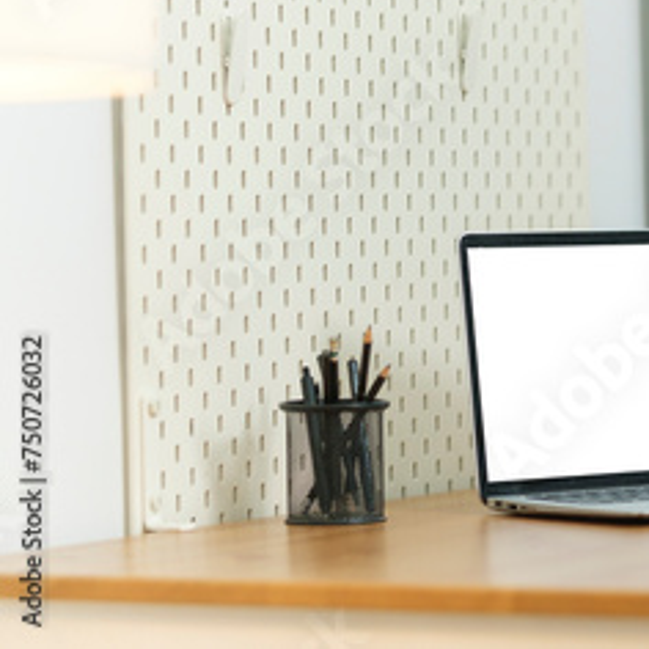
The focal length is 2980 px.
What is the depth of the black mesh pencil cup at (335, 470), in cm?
259.0
